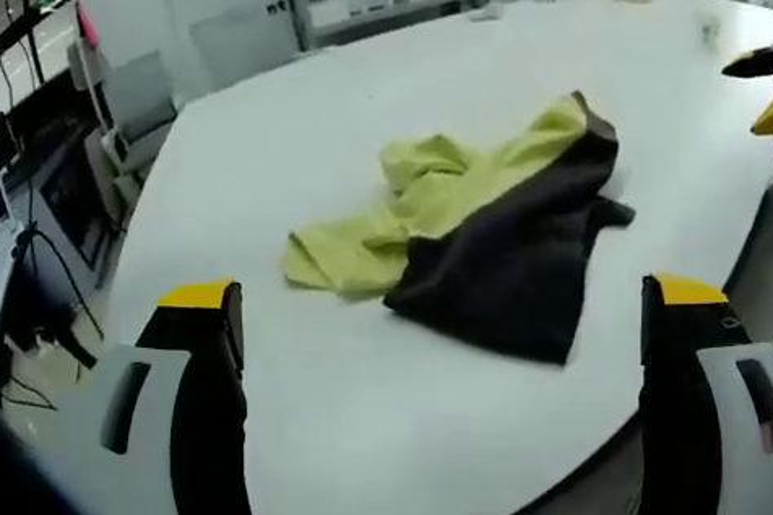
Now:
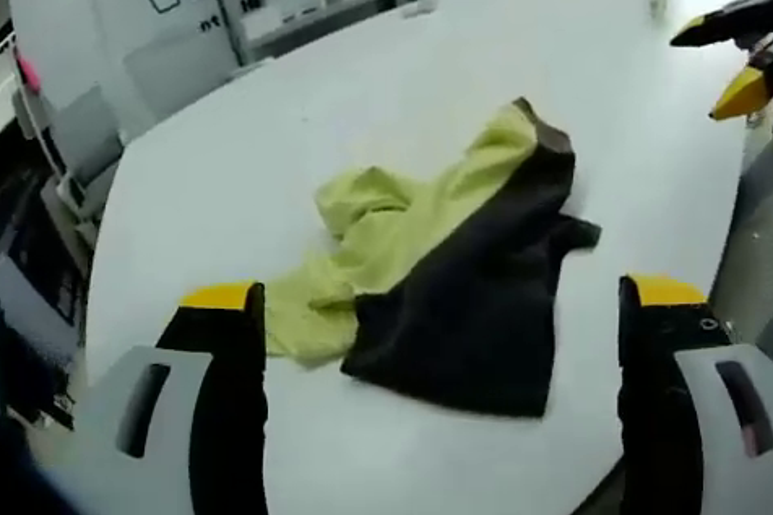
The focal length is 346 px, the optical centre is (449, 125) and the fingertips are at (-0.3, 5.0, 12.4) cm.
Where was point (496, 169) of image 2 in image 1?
[548, 146]
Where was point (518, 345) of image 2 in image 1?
[549, 296]
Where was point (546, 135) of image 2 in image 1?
[595, 124]
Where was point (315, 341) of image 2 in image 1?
[363, 277]
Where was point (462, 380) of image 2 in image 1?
[495, 321]
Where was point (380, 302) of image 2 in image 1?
[430, 247]
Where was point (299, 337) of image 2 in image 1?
[348, 272]
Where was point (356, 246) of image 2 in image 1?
[413, 199]
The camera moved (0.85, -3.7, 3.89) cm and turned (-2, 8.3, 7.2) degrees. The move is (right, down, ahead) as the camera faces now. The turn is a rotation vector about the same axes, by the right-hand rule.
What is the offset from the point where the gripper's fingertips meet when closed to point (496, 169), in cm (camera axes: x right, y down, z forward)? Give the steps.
In image 1: (548, 146)
Lens distortion: small
Without the rotation = (548, 146) rotated by (2, -8.3, -7.2) degrees = (497, 124)
Parallax in y = 124 - 169 = -45 px
Pixels from centre = 124 - 125 = -1 px
Depth = (focal length * move down - pixels from centre * move ahead) / parallax = (346 * (-3.7) - (-1) * 3.89) / (-45) = (-1280.2 - (-3.89)) / (-45) = -1276.31 / (-45) = 28.4 cm
Right of the camera = (x - centre x) * depth / focal length = (496 - 449) * 28.4 / 346 = 3.9 cm
Down from the camera = (y - centre y) * depth / focal length = (169 - 125) * 28.4 / 346 = 3.6 cm
Offset = (right, down, depth) - fingertips = (3.9, 3.6, 28.4) - (-0.3, 5.0, 12.4) = (4.2, -1.4, 16.0) cm
Is that point where the fingertips would close? no
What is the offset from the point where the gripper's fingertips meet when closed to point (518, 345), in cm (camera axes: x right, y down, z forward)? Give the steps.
In image 1: (549, 296)
Lens distortion: too large to triangulate
Depth by eye ~ 18.2 cm
Right of the camera ~ 4.3 cm
Down from the camera ~ 13.8 cm
Offset = (right, down, depth) - fingertips = (4.3, 13.8, 18.2) - (-0.3, 5.0, 12.4) = (4.6, 8.8, 5.8) cm
Is that point where the fingertips would close? no
